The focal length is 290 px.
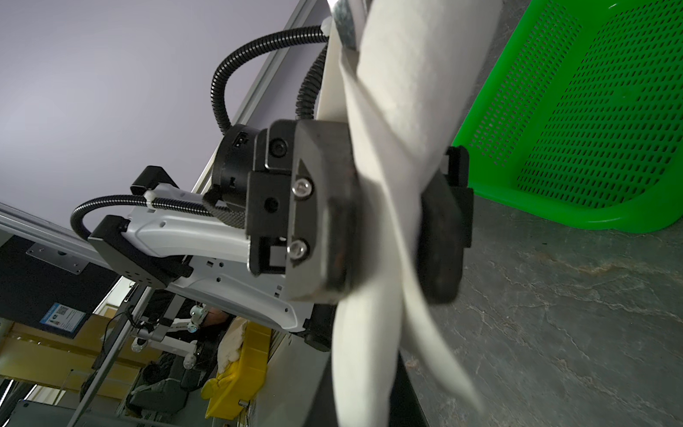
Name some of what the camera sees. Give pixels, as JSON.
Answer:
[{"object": "paper napkin", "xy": [410, 71]}]

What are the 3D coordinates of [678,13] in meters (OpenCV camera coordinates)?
(0.398, -0.221, 0.295)

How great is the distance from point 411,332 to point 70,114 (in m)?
0.822

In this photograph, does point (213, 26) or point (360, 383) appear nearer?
point (360, 383)

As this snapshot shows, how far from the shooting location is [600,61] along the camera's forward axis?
0.359 metres

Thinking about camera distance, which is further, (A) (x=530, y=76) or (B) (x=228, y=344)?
(B) (x=228, y=344)

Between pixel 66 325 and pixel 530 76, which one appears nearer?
pixel 530 76

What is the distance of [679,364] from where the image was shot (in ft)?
0.711

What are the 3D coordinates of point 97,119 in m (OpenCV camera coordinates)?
(-0.505, -0.188, 0.632)

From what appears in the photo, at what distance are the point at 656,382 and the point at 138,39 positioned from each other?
883mm

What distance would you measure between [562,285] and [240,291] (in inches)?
15.15

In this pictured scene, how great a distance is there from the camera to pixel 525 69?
1.294 ft

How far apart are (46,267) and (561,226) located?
104.6cm

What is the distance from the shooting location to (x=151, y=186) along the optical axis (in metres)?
0.359

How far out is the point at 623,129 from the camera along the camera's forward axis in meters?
0.302

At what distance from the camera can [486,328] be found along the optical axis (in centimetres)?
36.7

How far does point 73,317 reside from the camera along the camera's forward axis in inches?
30.22

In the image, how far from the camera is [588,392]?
0.850ft
